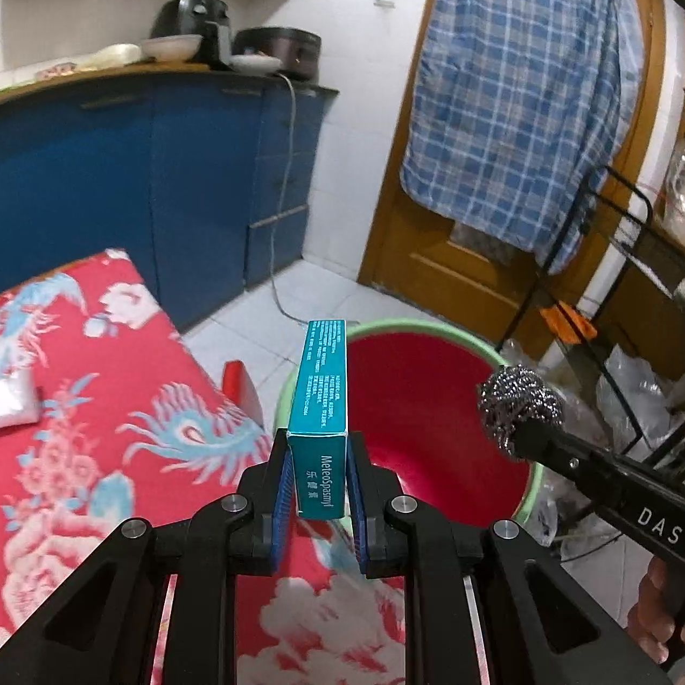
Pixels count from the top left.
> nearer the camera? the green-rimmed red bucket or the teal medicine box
The teal medicine box.
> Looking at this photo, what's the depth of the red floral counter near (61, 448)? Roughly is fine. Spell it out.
One hundred fifty-five millimetres.
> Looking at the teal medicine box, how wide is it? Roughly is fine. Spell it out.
Seventeen millimetres.
